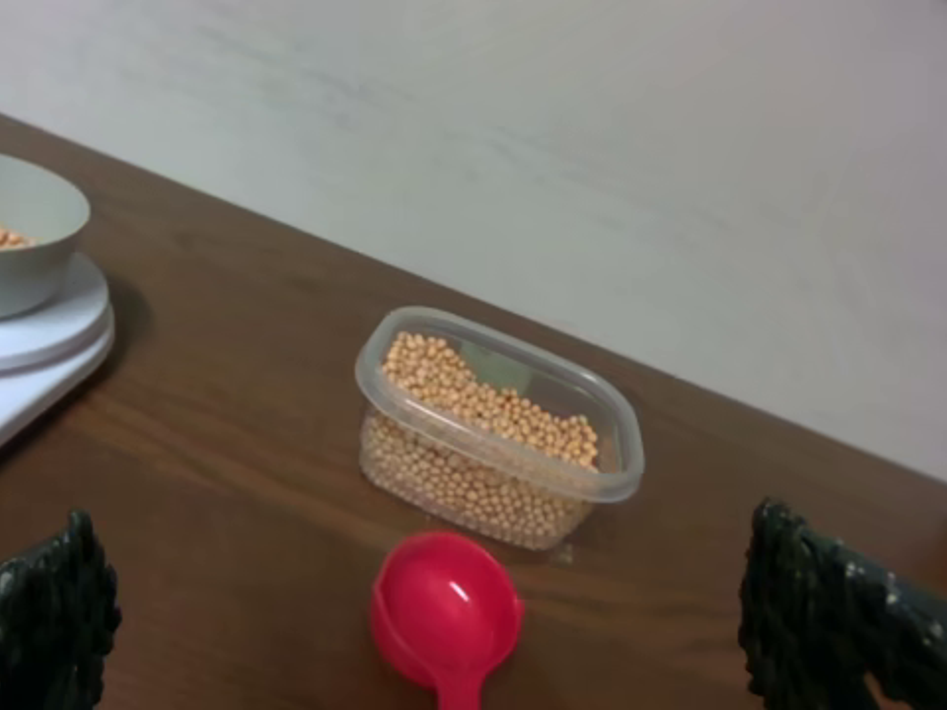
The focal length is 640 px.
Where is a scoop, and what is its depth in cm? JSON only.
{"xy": [446, 604], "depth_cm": 29.0}
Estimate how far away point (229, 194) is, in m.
0.622
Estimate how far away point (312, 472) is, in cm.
35.3
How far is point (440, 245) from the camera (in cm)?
61.5
